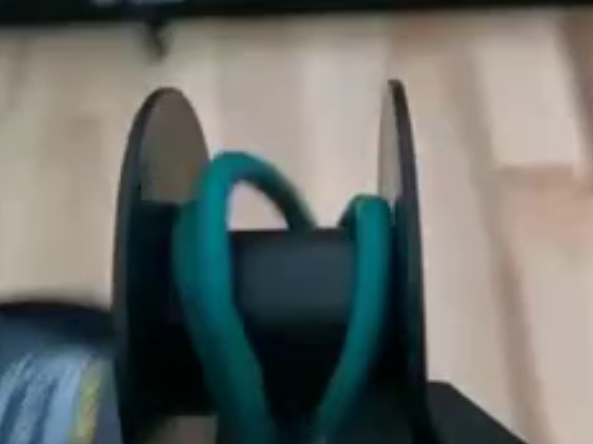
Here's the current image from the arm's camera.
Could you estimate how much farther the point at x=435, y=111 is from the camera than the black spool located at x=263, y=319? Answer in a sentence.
The point at x=435, y=111 is 28.9 centimetres farther back.
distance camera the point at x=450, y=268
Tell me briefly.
Maybe 36.4 centimetres.
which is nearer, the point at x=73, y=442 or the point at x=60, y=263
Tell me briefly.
Should be the point at x=73, y=442.
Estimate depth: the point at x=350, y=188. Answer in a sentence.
I'd say 38.4 centimetres.
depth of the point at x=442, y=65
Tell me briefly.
Around 42.0 centimetres.
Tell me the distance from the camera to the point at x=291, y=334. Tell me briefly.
Looks like 11.6 centimetres.
